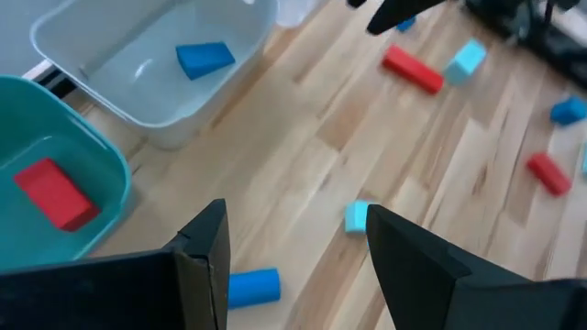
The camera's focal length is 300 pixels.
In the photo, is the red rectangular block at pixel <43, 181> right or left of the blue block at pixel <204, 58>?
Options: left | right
left
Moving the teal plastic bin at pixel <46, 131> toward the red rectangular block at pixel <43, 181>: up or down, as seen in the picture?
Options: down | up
down
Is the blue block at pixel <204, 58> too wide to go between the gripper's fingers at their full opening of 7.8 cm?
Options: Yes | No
No
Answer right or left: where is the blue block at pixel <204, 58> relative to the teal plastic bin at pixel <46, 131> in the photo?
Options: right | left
right
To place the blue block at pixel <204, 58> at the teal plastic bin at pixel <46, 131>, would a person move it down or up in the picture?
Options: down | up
down
